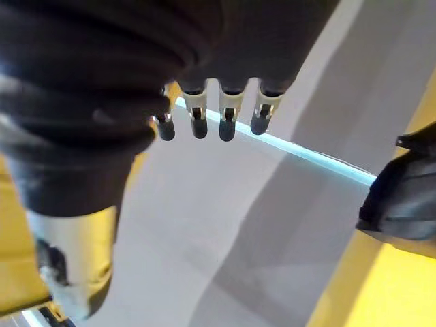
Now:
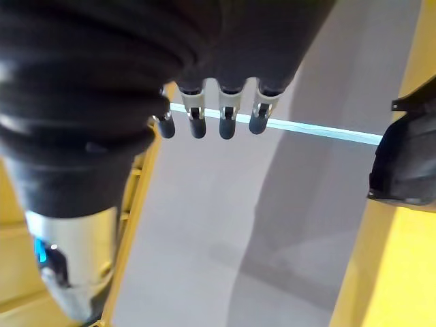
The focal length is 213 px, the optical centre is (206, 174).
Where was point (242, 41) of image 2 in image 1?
on the gripper
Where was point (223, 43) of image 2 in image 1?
on the gripper
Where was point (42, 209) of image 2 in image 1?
on the gripper
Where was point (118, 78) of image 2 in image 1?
on the gripper
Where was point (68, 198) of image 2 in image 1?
on the gripper
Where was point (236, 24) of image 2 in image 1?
on the gripper
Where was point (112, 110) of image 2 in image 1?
on the gripper
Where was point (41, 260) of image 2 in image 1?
on the gripper
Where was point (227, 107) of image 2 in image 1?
on the gripper
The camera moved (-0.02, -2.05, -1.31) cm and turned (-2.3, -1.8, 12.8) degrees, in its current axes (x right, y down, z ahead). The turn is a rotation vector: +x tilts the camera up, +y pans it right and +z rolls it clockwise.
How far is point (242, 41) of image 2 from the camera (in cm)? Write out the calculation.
Match in image 1: it moves with the camera, so can't triangulate
Depth by eye ≈ 7.8 cm
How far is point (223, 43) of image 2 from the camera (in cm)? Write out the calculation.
Match in image 1: it moves with the camera, so can't triangulate
Depth by eye ≈ 7.8 cm
